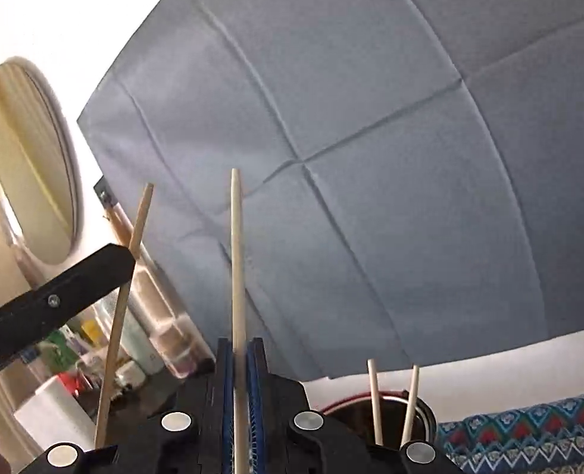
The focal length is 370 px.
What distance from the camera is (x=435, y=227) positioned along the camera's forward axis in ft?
1.227

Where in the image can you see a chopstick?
(117,340)

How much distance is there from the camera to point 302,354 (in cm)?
55.5

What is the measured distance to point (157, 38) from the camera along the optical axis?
0.440 m

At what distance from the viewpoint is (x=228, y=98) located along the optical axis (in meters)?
0.432

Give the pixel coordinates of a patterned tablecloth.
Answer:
[561, 465]

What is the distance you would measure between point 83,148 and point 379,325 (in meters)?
0.622

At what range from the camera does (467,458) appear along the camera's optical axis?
283mm

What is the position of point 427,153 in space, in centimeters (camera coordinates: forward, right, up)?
(34.8, 13.9, 8.5)

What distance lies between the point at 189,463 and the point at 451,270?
1.232 ft

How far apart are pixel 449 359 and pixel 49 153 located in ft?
2.776

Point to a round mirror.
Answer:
(31, 162)

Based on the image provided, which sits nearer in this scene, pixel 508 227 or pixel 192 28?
pixel 508 227

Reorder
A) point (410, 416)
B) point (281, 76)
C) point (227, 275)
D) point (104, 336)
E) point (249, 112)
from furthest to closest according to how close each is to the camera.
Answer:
point (104, 336), point (227, 275), point (249, 112), point (281, 76), point (410, 416)

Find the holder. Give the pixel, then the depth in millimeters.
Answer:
(430, 414), 189 millimeters

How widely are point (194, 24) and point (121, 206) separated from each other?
375 mm

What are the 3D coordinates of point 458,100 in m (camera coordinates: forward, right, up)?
(0.311, 0.164, 0.130)

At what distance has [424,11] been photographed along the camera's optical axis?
289 mm

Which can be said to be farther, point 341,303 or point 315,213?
point 341,303

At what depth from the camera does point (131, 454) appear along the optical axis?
0.061 metres

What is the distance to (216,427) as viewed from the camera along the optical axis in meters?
0.076
